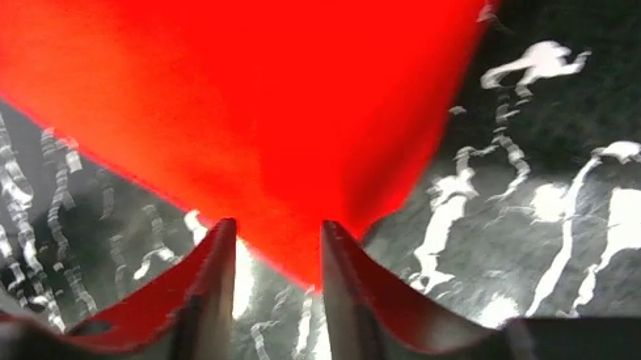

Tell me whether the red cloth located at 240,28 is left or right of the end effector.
Left.
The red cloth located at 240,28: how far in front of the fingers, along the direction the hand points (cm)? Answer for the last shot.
5.7 cm.
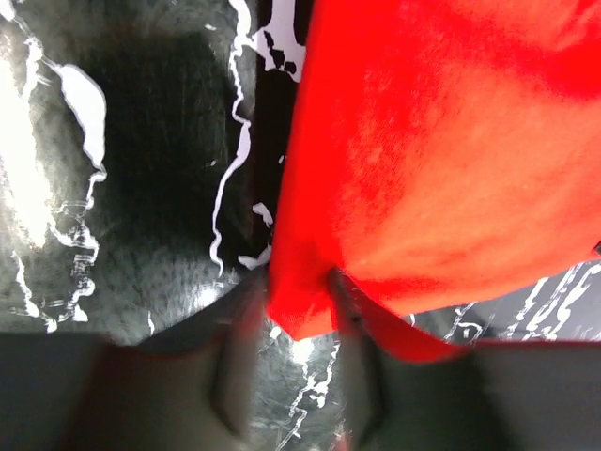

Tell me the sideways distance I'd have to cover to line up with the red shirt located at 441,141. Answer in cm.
5.5 cm to the right.
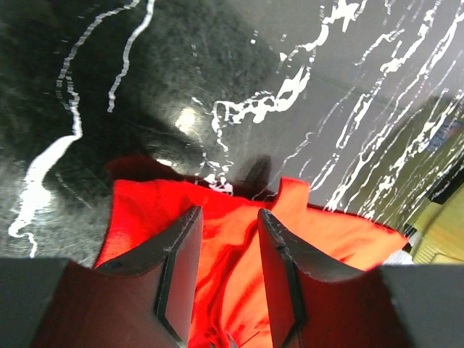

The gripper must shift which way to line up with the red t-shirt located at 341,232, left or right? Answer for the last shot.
Right.
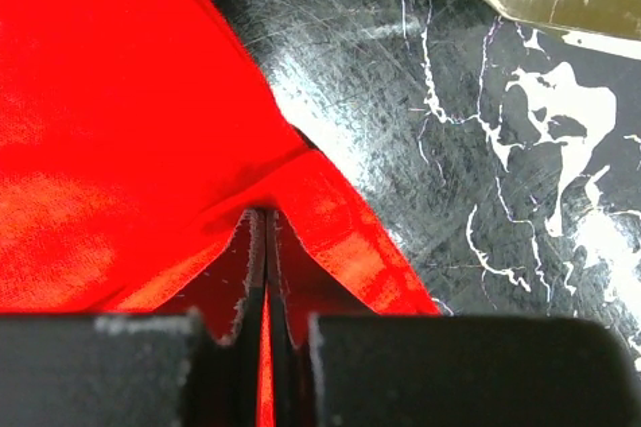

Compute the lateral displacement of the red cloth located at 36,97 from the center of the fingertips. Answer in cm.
5.8 cm to the left.
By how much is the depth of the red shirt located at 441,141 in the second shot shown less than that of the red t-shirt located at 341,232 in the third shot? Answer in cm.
17.8 cm.
